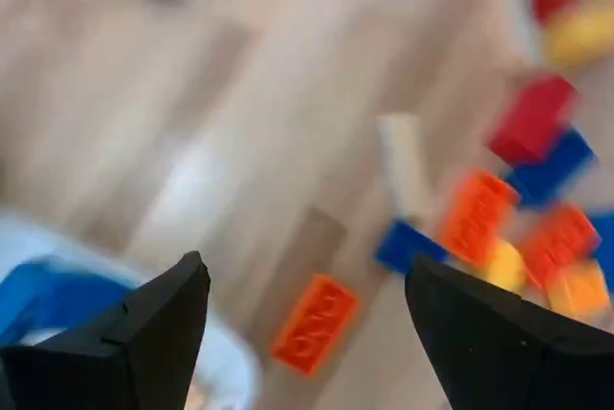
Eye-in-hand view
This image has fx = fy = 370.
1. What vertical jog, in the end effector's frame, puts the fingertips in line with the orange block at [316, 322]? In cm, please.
down by 10.2
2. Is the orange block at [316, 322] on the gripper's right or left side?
right
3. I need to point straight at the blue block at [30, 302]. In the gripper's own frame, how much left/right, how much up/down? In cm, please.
left by 14.5, down by 6.3
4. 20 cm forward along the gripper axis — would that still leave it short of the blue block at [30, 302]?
No.
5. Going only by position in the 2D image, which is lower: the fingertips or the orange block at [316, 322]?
The orange block at [316, 322].
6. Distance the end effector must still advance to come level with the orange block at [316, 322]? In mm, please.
110
